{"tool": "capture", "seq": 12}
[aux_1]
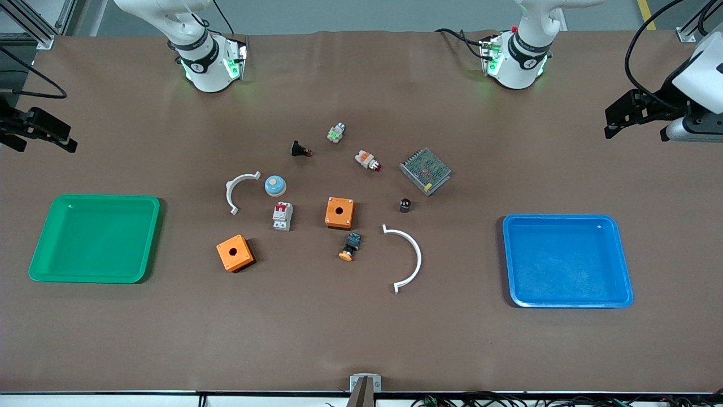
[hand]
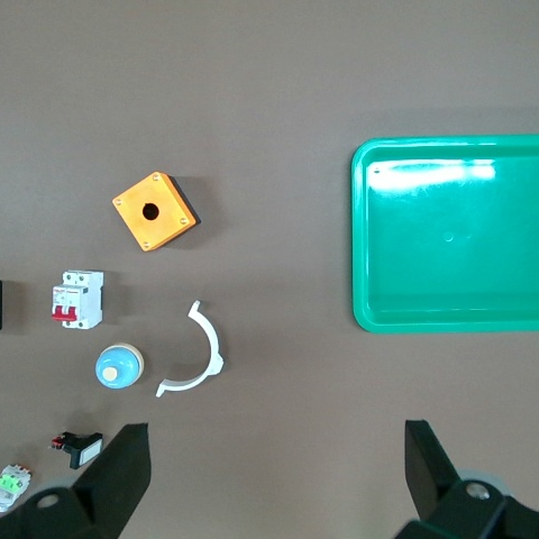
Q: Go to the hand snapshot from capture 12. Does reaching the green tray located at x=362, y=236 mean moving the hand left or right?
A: right
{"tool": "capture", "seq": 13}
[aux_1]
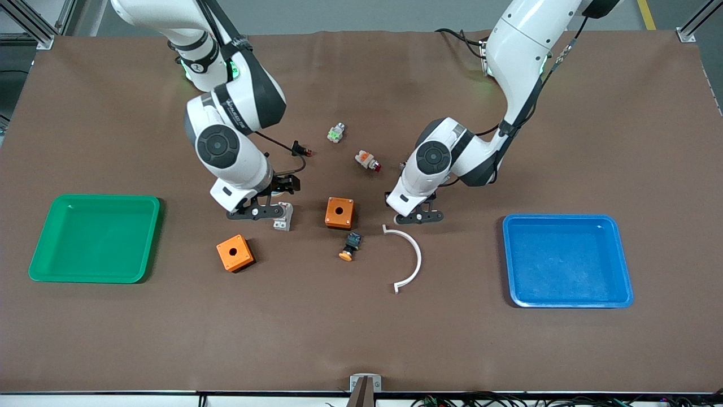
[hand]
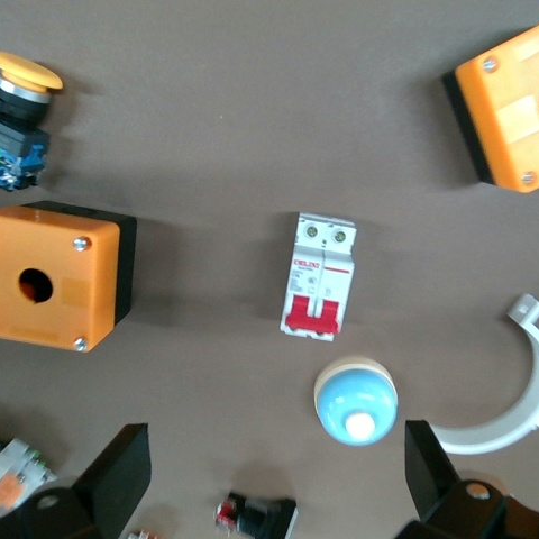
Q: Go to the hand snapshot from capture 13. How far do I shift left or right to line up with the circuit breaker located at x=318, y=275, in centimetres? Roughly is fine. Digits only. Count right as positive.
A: +2
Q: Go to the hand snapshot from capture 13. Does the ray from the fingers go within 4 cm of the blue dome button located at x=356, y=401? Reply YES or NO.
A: NO
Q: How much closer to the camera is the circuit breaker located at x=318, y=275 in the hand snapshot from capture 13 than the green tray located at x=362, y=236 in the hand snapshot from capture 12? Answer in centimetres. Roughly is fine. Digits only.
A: 33
